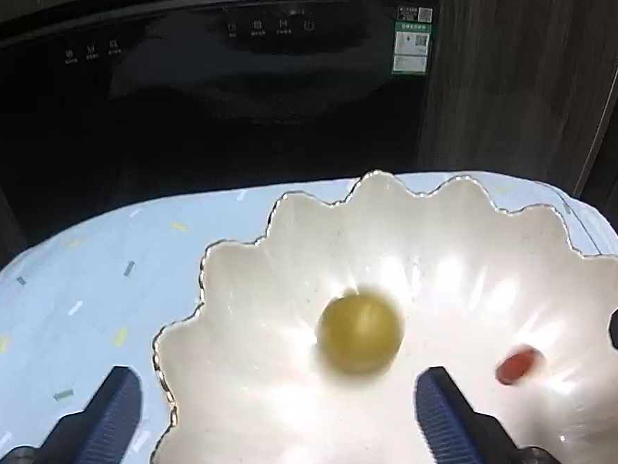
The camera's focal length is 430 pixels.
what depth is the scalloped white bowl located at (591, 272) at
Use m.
0.223m
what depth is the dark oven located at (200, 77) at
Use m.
0.453m
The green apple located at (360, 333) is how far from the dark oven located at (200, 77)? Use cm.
36.2cm
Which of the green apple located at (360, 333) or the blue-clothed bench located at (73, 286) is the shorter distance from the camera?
The green apple
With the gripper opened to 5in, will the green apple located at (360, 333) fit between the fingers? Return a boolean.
True
